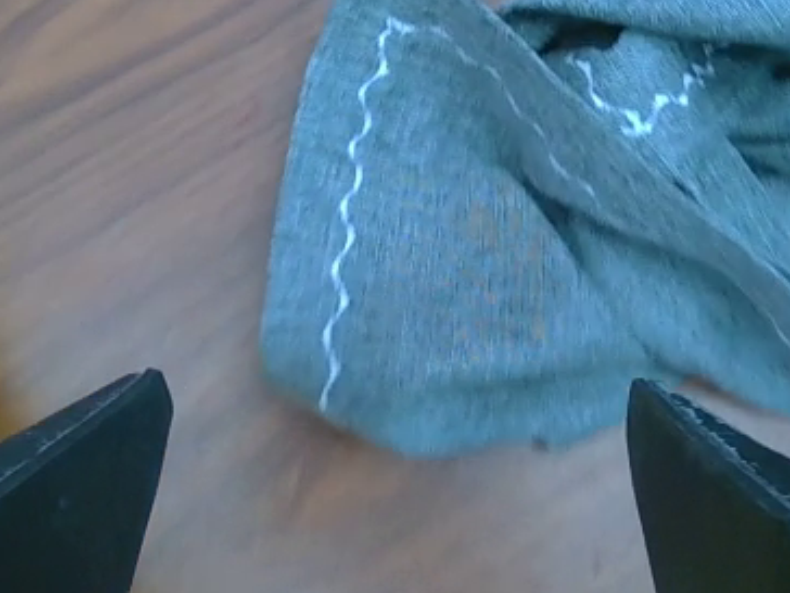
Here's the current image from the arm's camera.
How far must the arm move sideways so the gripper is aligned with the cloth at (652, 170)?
Right 69 millimetres

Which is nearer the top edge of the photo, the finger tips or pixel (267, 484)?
The finger tips

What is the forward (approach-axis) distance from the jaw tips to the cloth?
Approx. 100 millimetres

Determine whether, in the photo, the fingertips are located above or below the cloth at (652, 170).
Below

